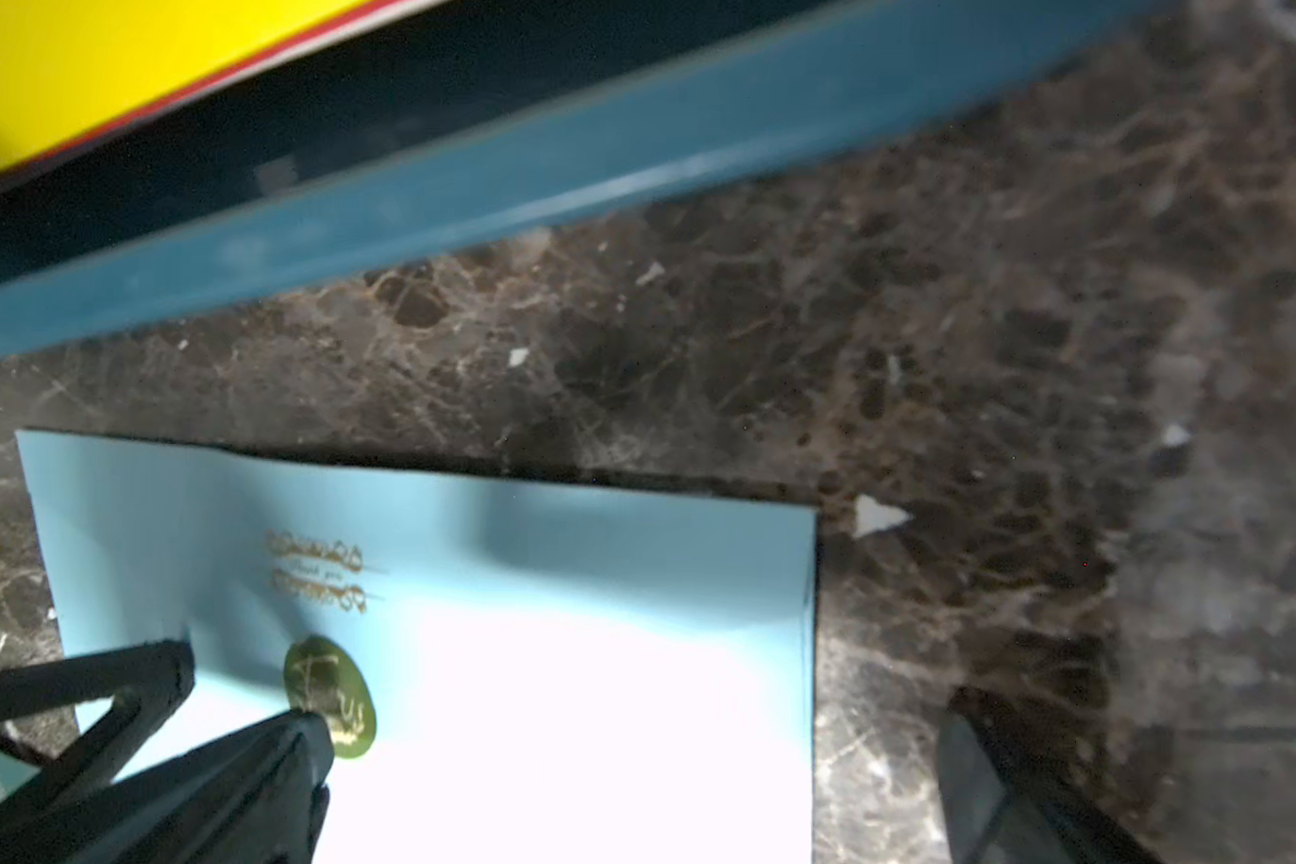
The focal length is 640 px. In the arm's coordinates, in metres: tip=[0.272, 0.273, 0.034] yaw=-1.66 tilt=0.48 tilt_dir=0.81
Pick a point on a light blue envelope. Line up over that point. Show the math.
Light blue envelope: pixel (576, 635)
Going straight down, the gripper lands at: (678, 662)
Error right in the picture: about -0.020 m
Error up in the picture: about 0.001 m
Picture right, in the arm's axes = (cos(yaw), sin(yaw)) = (cos(-1.66), sin(-1.66)) = (-0.089, -0.996)
Picture up, in the arm's axes = (-sin(yaw), cos(yaw)) = (0.996, -0.089)
Move = error right * picture right + error up * picture up = -0.020 * (-0.089, -0.996) + 0.001 * (0.996, -0.089) = (0.003, 0.020) m
Goal = tip + move = (0.272, 0.273) + (0.003, 0.020) = (0.275, 0.293) m
Distance to move = sqrt(0.003^2 + 0.020^2) = 0.02022 m
Lined up already (within 0.02 m)? 0.02022 >= 0.02, so no
